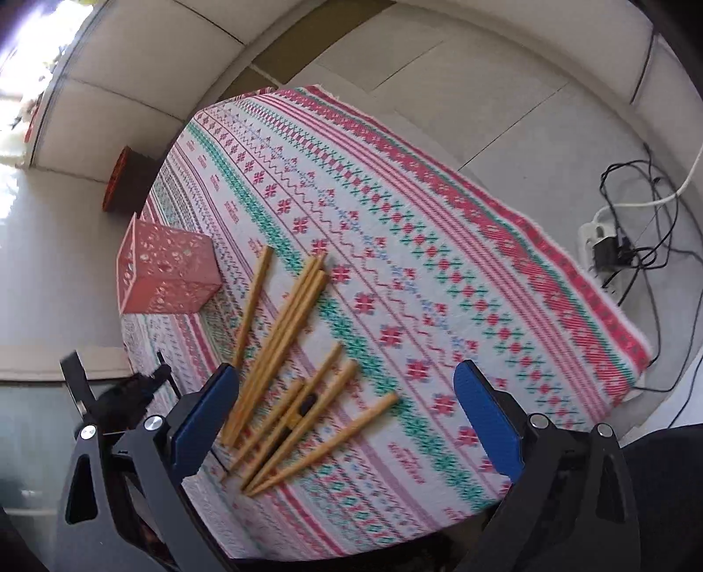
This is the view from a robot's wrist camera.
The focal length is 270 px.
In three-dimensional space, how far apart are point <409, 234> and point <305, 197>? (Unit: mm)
99

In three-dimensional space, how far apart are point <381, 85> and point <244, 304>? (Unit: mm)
566

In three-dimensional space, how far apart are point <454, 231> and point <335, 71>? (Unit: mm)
692

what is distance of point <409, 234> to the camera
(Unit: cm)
17.2

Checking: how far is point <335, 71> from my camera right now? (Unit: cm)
55.5

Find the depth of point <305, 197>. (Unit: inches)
8.6

